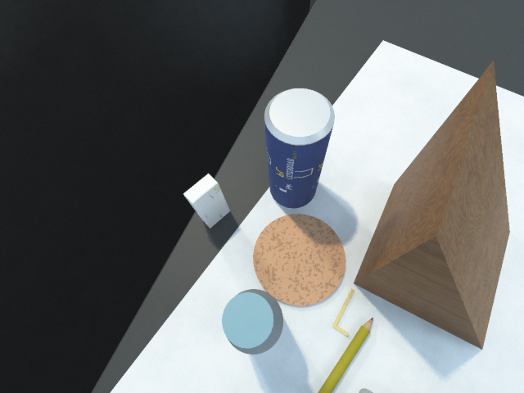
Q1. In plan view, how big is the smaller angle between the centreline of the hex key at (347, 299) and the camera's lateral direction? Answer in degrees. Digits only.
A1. 57

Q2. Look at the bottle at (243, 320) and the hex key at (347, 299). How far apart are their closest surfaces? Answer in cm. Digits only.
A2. 4.7

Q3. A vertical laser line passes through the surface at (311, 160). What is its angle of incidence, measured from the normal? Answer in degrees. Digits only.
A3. 90

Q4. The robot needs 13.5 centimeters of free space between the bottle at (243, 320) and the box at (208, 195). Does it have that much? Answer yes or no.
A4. No

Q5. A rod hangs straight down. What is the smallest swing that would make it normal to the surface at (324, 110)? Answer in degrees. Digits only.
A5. 1

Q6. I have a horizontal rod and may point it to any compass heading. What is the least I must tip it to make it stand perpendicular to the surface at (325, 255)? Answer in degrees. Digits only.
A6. 90

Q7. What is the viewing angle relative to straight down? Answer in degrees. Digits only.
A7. 24

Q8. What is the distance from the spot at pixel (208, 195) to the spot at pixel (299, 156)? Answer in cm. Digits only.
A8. 9.5

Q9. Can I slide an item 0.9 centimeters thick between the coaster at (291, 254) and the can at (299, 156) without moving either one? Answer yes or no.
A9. No

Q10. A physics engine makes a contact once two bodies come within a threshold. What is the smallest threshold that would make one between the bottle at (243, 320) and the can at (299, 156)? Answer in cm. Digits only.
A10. 9.9

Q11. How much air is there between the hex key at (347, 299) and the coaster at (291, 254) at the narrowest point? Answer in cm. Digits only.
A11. 1.2

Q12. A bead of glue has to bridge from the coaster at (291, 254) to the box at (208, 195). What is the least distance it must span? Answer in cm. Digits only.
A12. 4.5

